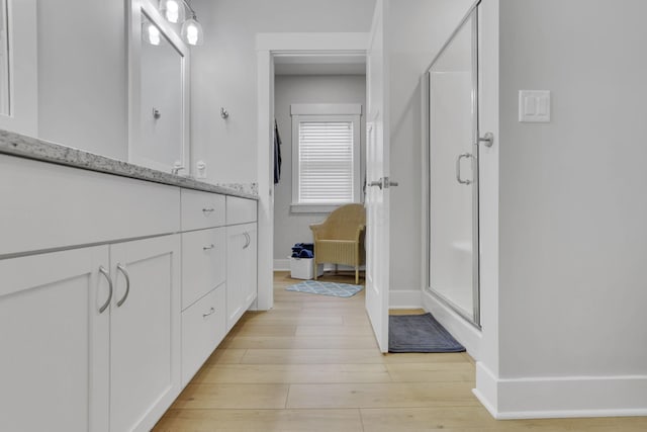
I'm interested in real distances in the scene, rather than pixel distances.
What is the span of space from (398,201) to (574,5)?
1.57 meters

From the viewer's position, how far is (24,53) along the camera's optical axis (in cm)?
117

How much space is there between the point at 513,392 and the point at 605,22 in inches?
53.7

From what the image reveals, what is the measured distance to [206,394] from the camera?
136 cm

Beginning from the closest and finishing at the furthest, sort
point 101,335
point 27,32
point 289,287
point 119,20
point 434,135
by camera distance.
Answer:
point 101,335 < point 27,32 < point 119,20 < point 434,135 < point 289,287

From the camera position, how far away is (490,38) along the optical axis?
1.26m

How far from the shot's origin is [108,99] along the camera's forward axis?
1.63 m

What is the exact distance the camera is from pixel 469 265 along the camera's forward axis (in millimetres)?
1894

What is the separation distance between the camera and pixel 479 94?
1.81m

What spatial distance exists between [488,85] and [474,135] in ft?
2.01

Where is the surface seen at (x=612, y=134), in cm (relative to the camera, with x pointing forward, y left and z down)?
(123, -104, -30)

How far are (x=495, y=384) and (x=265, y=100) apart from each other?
221 centimetres

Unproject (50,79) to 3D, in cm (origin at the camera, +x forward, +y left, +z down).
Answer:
(129, 104, -52)

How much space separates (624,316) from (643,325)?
8 cm

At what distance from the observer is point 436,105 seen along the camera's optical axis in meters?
2.41

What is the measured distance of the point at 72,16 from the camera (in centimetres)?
140

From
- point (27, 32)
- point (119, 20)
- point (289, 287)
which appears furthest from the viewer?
point (289, 287)

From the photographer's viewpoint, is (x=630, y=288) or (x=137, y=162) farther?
(x=137, y=162)

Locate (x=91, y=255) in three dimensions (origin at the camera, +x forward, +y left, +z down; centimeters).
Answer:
(73, 50, 8)

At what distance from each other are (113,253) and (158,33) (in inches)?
71.2

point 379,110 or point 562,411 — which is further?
point 379,110

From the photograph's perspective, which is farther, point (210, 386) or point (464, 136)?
point (464, 136)

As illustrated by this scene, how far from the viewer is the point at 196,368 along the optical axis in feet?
4.34
